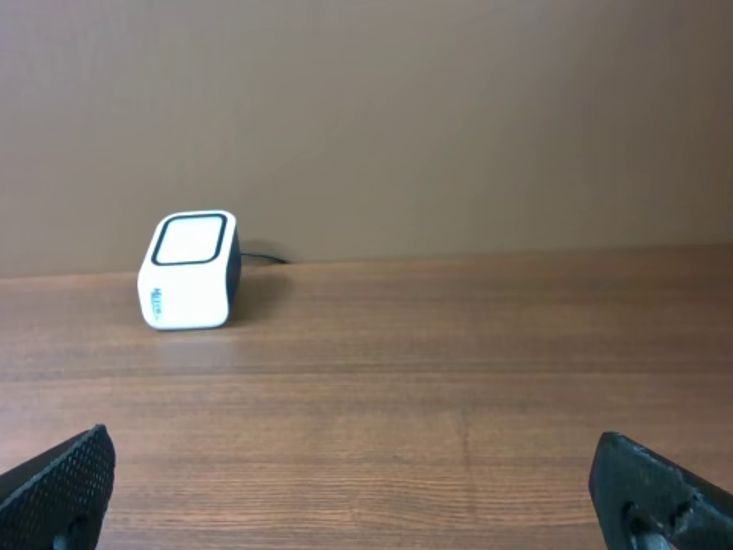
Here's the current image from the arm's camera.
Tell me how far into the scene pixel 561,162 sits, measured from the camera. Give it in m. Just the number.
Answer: 0.598
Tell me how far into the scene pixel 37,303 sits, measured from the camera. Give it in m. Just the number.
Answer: 0.575
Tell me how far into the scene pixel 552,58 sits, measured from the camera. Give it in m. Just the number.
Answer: 0.547
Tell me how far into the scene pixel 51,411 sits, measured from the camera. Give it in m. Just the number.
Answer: 0.398
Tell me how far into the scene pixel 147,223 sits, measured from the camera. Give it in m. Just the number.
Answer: 0.625
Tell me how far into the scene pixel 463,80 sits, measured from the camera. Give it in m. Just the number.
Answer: 0.554
